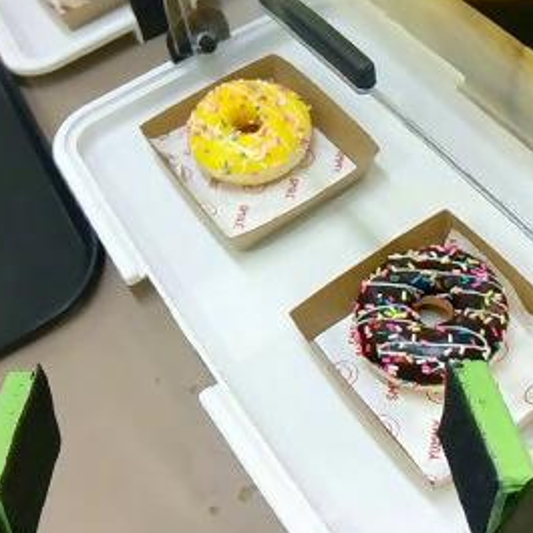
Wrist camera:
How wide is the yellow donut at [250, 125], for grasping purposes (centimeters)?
9.5cm, roughly.
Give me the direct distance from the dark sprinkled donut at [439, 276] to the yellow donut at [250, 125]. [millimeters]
Just about 200mm.
